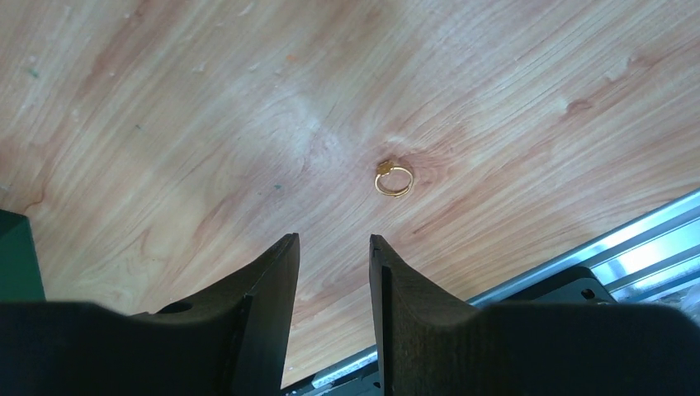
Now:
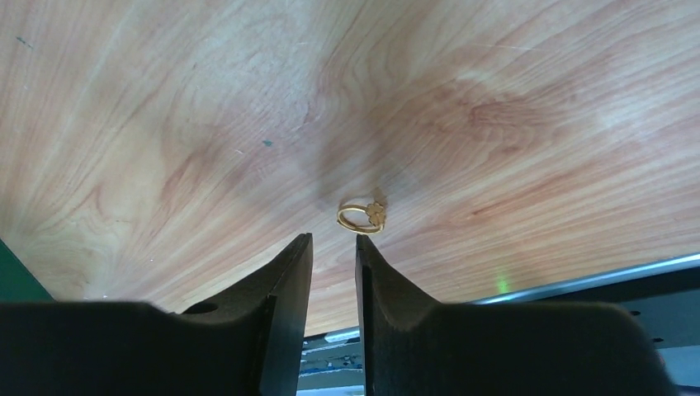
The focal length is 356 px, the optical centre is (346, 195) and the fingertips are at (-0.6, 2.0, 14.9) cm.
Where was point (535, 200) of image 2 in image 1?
[450, 219]
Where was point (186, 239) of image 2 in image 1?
[205, 274]
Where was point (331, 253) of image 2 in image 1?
[318, 278]
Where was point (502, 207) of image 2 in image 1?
[431, 226]
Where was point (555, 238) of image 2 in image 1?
[471, 249]
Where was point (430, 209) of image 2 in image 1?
[385, 232]
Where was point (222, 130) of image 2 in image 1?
[249, 179]
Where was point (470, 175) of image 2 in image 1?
[405, 203]
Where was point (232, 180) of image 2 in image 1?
[250, 216]
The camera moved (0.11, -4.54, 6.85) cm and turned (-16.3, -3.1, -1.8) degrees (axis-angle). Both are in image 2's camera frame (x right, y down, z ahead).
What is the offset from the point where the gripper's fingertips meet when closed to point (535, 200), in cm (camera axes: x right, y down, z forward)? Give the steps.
Match in image 1: (450, 219)
Lens distortion: small
With the camera's turn undone = (450, 219) rotated by (16.3, 3.1, 1.8) degrees = (475, 120)
Parallax in y = 120 - 200 = -80 px
Pixels from centre = 120 - 195 = -75 px
Depth = (focal length × move down - pixels from centre × move ahead) / parallax = (356 × (-4.54) - (-75) × 6.85) / (-80) = (-1616.24 - (-513.75)) / (-80) = -1102.49 / (-80) = 13.8 cm
Right of the camera = (x - centre x) × depth / focal length = (535 - 346) × 13.8 / 356 = 7.3 cm
Down from the camera = (y - centre y) × depth / focal length = (200 - 195) × 13.8 / 356 = 0.2 cm
Offset = (right, down, depth) - fingertips = (7.3, 0.2, 13.8) - (-0.6, 2.0, 14.9) = (7.9, -1.8, -1.1) cm
Between the fingers? no
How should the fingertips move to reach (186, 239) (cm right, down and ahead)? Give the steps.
Match in image 1: (205, 274)
Lens distortion: small
With the camera's turn undone = (205, 274) rotated by (16.3, 3.1, 1.8) degrees = (229, 167)
Parallax in y = 167 - 239 = -72 px
Pixels from centre = 167 - 195 = -28 px
Depth = (focal length × move down - pixels from centre × move ahead) / parallax = (356 × (-4.54) - (-28) × 6.85) / (-72) = (-1616.24 - (-191.8)) / (-72) = -1424.44 / (-72) = 19.8 cm
Right of the camera = (x - centre x) × depth / focal length = (186 - 346) × 19.8 / 356 = -8.9 cm
Down from the camera = (y - centre y) × depth / focal length = (239 - 195) × 19.8 / 356 = 2.4 cm
Offset = (right, down, depth) - fingertips = (-8.9, 2.4, 19.8) - (-0.6, 2.0, 14.9) = (-8.3, 0.4, 4.9) cm
Between the fingers? no
